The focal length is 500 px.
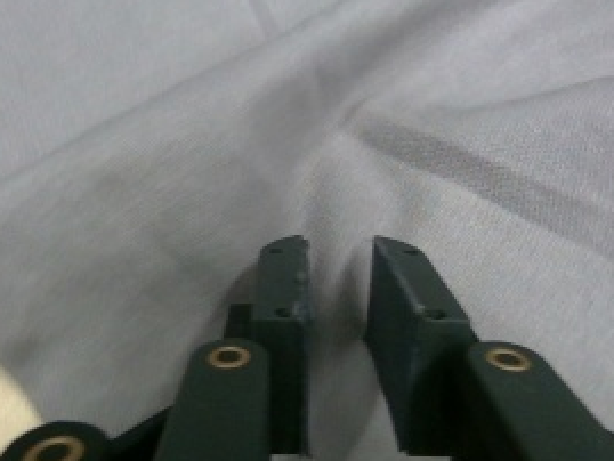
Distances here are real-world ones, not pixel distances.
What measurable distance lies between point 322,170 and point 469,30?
0.07 metres

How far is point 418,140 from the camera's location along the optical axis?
0.12m

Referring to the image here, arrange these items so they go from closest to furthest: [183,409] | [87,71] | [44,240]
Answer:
1. [183,409]
2. [44,240]
3. [87,71]

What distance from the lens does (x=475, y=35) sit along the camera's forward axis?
0.15 meters

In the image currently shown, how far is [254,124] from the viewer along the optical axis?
0.11 m

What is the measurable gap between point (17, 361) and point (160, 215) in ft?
0.12

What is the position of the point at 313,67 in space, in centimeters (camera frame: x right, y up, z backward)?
(0.2, 4.0, -12.4)

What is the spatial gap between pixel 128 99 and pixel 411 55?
0.08 metres

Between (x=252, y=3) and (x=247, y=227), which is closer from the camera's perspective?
(x=247, y=227)

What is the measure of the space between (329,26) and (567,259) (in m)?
0.08

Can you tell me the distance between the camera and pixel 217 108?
0.11 meters

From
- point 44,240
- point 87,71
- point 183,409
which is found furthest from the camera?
point 87,71

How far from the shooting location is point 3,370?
9.0cm

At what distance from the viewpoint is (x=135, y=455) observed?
63 millimetres

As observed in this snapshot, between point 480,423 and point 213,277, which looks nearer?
point 480,423

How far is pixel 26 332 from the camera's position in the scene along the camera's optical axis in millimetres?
90

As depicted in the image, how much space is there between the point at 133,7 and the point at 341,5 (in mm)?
55

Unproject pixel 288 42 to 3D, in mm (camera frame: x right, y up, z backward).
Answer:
(-5, 47, -125)

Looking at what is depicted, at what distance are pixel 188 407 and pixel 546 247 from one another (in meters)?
0.09

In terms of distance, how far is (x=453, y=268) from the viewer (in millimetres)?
111

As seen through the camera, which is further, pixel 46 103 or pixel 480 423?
pixel 46 103

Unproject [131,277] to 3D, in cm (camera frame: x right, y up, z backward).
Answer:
(-3.5, -0.9, -9.7)

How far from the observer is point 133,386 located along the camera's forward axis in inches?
3.58
